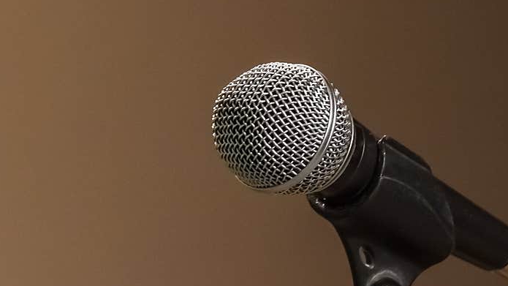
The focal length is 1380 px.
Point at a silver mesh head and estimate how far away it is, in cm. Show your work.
Position in the image: (283, 128)
Opposite edges: (216, 99), (348, 156)
Apparent span = sqrt((348 - 216)**2 + (156 - 99)**2) = 144 px
Physical span ~ 5.5 cm
Distance from the camera = focal length * physical span / apparent span = 1380 * 5.5 / 144 = 52.7 cm
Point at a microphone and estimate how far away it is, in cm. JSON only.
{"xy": [365, 182], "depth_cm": 53.6}
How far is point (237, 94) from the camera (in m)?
0.53
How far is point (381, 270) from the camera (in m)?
0.55
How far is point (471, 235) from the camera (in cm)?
57.5
